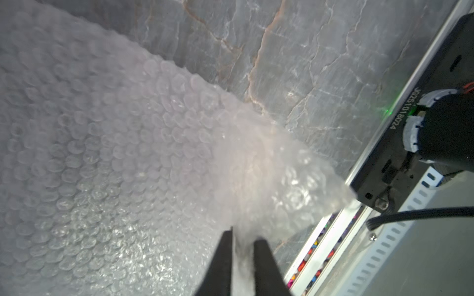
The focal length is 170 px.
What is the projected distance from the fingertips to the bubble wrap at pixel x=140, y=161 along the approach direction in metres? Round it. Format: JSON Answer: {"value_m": 0.04}
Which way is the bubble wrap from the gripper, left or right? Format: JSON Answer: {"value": "left"}
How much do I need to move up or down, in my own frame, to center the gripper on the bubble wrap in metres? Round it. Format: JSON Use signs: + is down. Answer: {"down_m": -0.02}
